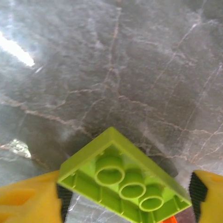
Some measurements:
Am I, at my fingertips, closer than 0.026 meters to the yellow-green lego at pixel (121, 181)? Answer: yes
